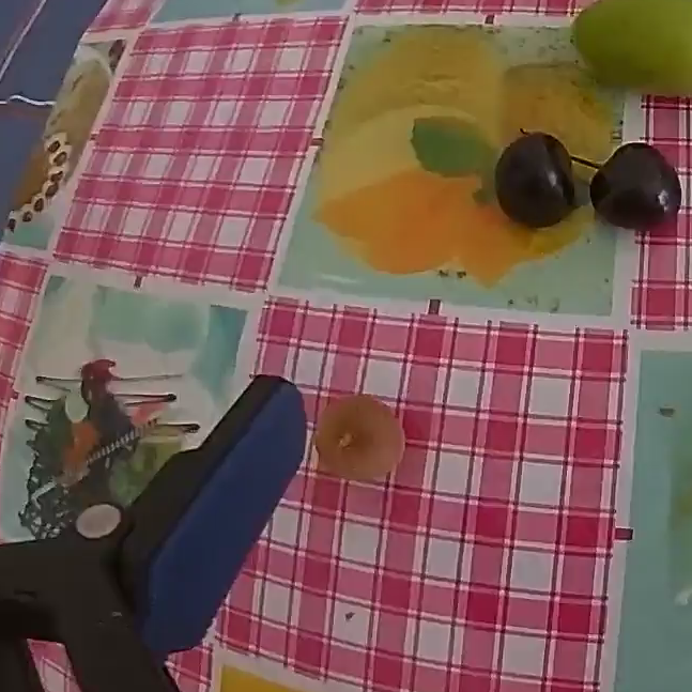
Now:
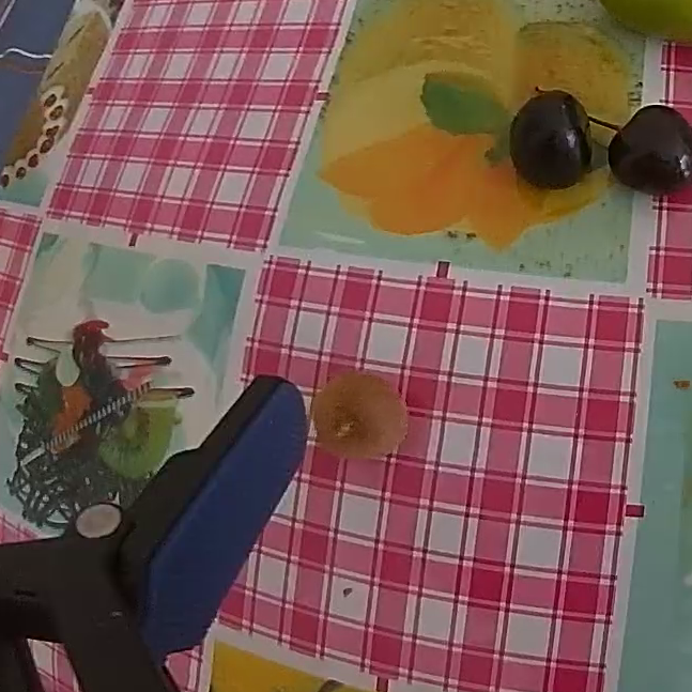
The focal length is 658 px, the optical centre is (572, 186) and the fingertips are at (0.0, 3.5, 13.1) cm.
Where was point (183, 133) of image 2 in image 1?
[184, 178]
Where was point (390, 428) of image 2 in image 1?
[388, 451]
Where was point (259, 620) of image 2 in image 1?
[265, 645]
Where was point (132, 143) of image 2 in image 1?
[134, 189]
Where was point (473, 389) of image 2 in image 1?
[466, 420]
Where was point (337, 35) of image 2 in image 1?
[329, 82]
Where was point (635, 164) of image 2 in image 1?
[617, 200]
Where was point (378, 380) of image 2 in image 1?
[376, 408]
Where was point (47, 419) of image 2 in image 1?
[57, 455]
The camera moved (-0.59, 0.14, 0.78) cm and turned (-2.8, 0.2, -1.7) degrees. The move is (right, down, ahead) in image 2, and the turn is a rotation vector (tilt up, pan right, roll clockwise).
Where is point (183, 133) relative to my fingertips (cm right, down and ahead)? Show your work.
Match in image 1: (184, 178)
Lens distortion: too large to triangulate
Estimated depth ~ 22.2 cm
Right of the camera ~ -15.1 cm
Down from the camera ~ -2.1 cm
From the fingertips = (right, down, depth) - fingertips = (-15.1, -2.1, 22.2) - (0.0, 3.5, 13.1) = (-15.1, -5.6, 9.1) cm
Would closing now pinch that exact spot? no
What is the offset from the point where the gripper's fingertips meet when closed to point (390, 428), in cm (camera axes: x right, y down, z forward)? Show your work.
Match in image 1: (388, 451)
Lens distortion: too large to triangulate
Estimated depth ~ 15.8 cm
Right of the camera ~ -4.7 cm
Down from the camera ~ 6.3 cm
From the fingertips = (right, down, depth) - fingertips = (-4.7, 6.3, 15.8) - (0.0, 3.5, 13.1) = (-4.7, 2.8, 2.7) cm
Would closing now pinch that exact spot? no
